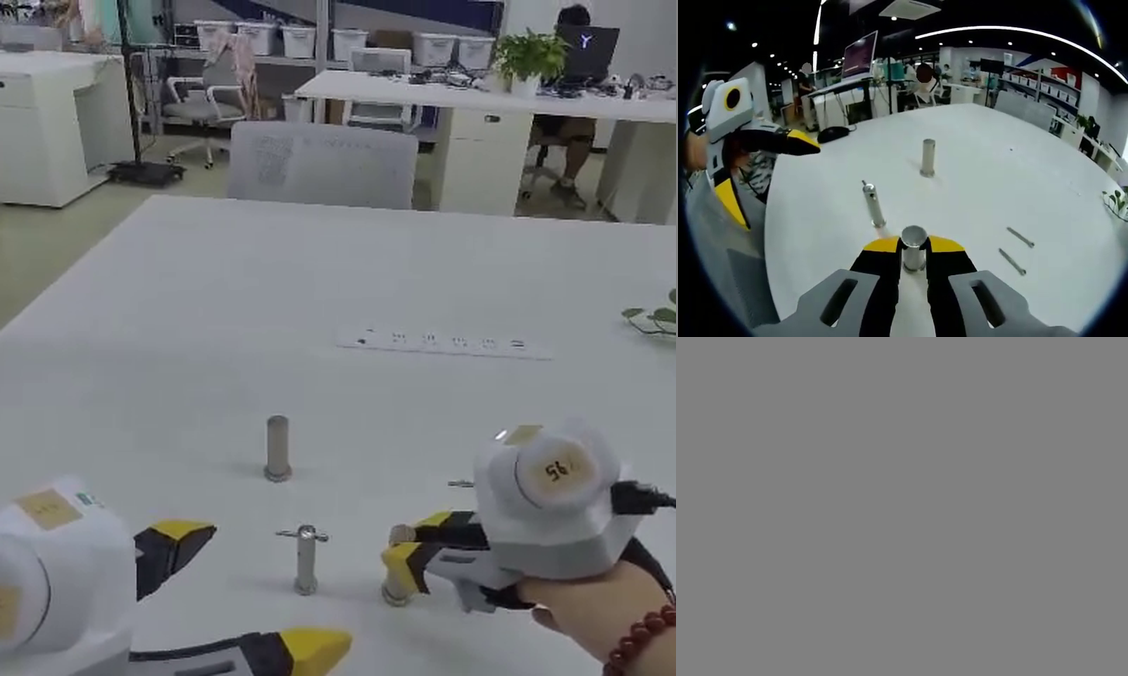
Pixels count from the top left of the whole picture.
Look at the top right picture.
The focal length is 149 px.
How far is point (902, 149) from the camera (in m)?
0.349
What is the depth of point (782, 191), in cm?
22.6
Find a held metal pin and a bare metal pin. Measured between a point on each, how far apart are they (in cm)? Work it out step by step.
Held metal pin: pixel (915, 238), depth ~ 10.7 cm
Bare metal pin: pixel (927, 158), depth ~ 24.2 cm
Offset across the image ~ 7.7 cm
Depth offset = 24.2 - 10.7 = 13.5 cm
Total distance = sqrt(offset across the image**2 + depth offset**2) = sqrt(7.7**2 + 13.5**2) = 15.5 cm
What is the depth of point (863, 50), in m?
0.521
